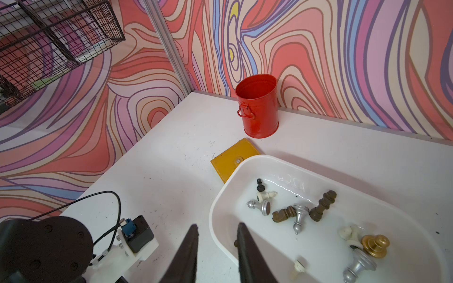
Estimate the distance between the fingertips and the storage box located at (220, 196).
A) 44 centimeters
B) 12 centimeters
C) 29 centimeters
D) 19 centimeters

D

